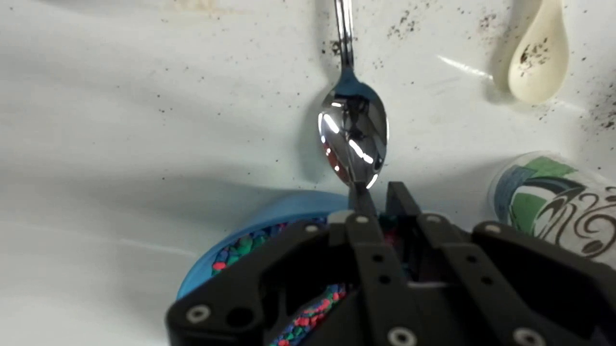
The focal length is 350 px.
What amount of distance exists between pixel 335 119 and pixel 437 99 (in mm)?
69

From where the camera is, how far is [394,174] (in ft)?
0.810

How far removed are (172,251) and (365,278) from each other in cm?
21.7

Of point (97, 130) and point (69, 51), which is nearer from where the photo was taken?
point (69, 51)

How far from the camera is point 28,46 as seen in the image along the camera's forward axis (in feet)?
0.625

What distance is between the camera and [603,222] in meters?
0.173

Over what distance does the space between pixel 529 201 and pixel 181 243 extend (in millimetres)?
238

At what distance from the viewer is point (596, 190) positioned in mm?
192

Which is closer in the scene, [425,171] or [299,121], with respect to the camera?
[299,121]

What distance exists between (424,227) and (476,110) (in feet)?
0.449

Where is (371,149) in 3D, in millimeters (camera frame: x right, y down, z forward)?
(35, -14, 206)

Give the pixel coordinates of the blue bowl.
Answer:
(293, 206)

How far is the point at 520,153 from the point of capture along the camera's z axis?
24.5cm

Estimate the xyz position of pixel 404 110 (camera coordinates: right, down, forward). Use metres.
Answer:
(0.059, -0.040, 0.223)

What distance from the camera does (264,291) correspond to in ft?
0.309

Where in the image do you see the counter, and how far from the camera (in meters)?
[121, 120], 0.214 meters

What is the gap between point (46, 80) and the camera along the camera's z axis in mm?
200

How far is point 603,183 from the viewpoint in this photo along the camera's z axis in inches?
7.76

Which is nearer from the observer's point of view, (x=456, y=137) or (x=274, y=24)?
(x=274, y=24)
